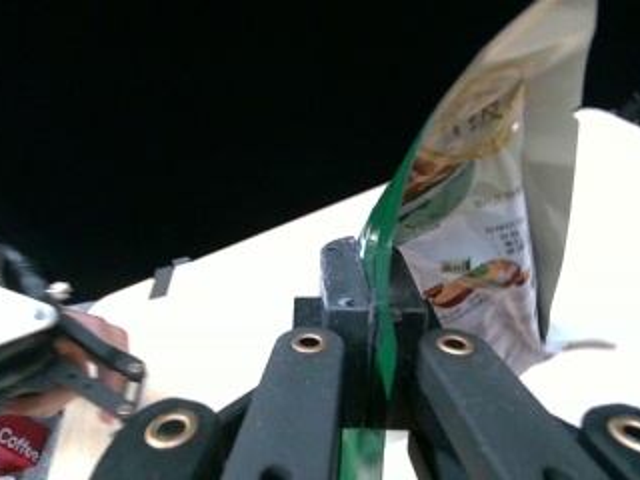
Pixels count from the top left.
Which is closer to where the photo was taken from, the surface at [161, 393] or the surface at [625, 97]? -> surface at [161, 393]
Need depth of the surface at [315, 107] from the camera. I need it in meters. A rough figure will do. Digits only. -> 0.90
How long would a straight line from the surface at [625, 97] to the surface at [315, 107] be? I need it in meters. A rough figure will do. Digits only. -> 0.82
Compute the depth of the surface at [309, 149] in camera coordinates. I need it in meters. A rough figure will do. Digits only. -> 0.96
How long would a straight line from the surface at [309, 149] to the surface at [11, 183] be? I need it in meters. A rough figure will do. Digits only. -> 0.67
